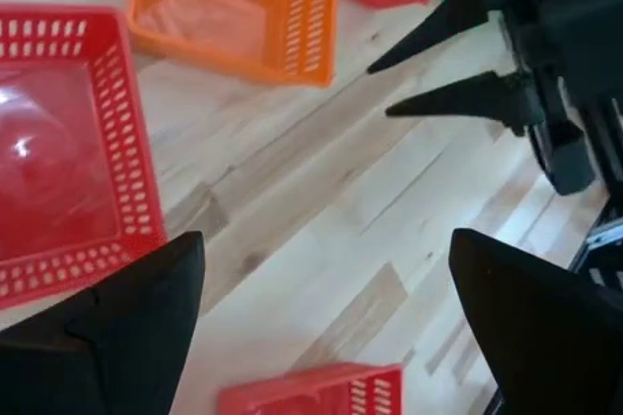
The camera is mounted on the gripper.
How far should the hand move laterally to line up with the red basket at (x=7, y=74)?
A: 0.184 m to the right B: 0.184 m to the left
Answer: B
I need the distance from the fingertips to the orange basket at (x=232, y=12).
A: 0.154 m B: 0.592 m C: 0.302 m
Answer: C
Along the approach direction, how far is the red basket at (x=7, y=74) past the fingertips?
A: 0.305 m B: 0.180 m
Answer: B
